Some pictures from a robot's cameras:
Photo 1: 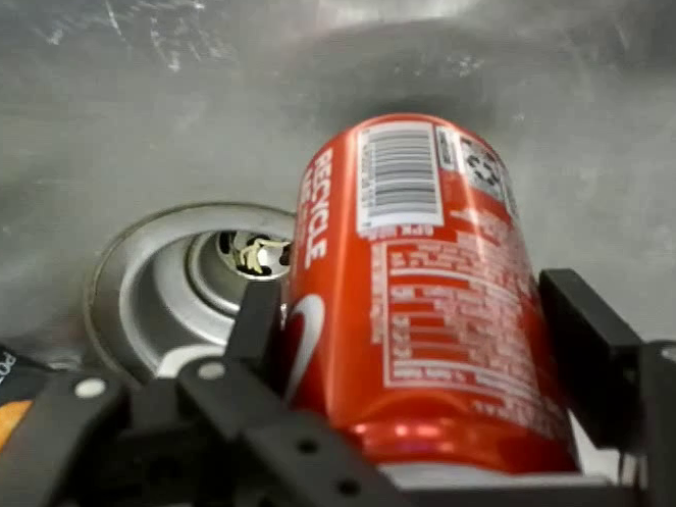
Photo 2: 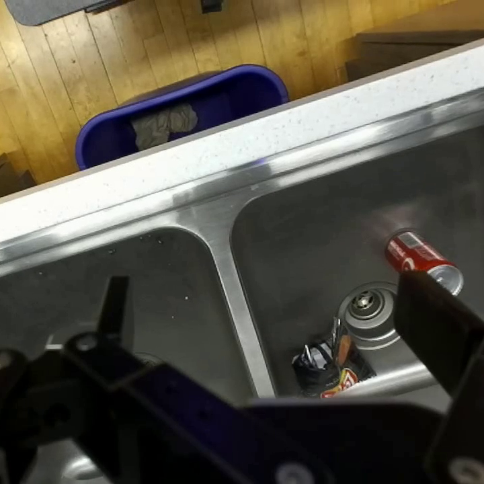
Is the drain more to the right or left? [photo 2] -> right
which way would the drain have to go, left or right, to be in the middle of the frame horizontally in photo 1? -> right
